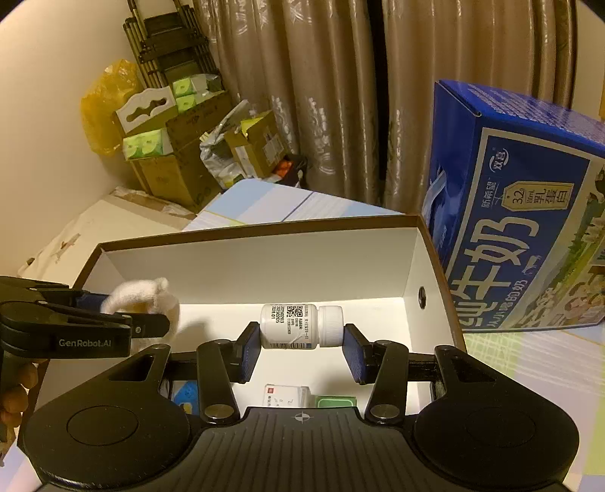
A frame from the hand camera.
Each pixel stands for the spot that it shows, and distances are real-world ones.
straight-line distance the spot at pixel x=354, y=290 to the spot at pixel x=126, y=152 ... 107 cm
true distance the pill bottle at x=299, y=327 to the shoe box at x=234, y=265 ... 15 cm
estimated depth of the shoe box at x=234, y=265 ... 27 cm
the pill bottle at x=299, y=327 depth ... 14 cm
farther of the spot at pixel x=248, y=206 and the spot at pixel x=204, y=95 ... the spot at pixel x=204, y=95
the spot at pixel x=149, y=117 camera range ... 106 cm
